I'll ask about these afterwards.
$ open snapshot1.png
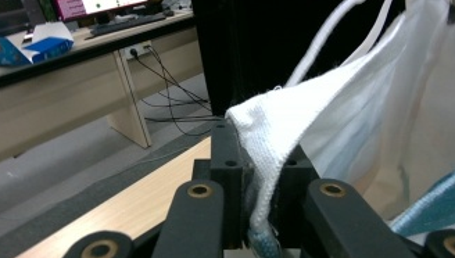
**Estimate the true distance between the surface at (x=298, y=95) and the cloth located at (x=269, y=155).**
1 inch

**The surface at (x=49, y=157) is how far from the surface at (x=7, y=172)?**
10 inches

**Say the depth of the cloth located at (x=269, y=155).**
3 inches

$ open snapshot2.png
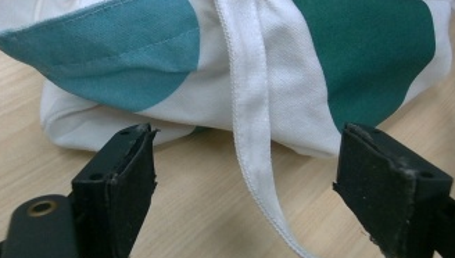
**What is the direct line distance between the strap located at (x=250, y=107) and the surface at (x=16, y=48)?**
4 inches

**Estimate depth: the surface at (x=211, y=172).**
7 inches

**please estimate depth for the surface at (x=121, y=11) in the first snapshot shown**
76 inches

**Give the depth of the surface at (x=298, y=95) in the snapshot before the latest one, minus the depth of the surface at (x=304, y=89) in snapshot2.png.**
-2 inches

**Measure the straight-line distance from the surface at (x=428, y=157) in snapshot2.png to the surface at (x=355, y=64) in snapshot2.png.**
4 inches

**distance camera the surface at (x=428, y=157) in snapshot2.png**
8 inches

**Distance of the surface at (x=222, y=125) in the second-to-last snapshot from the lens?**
4 inches

